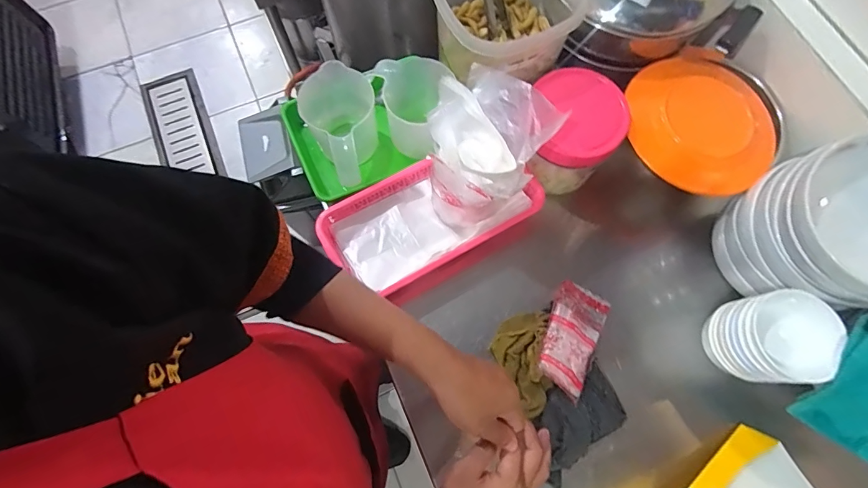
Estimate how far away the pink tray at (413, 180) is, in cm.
56.4
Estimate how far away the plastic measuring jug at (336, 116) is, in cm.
58.1
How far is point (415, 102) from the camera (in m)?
0.552
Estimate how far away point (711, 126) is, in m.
0.517
